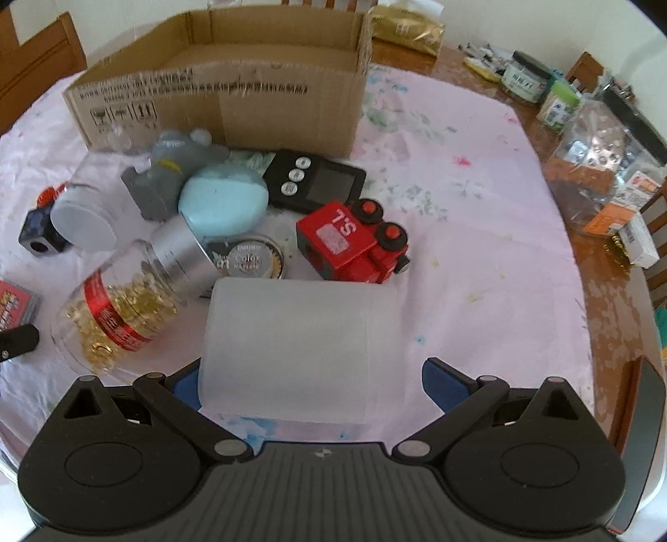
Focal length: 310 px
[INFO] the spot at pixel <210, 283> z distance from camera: 13.6 centimeters
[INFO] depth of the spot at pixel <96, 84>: 15.0 centimeters
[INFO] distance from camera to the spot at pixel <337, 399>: 12.2 centimeters
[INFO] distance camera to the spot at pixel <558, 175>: 24.3 centimeters
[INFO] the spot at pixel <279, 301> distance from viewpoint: 13.4 centimeters
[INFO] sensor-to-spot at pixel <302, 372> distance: 12.4 centimeters
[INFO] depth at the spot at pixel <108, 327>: 11.2 centimeters
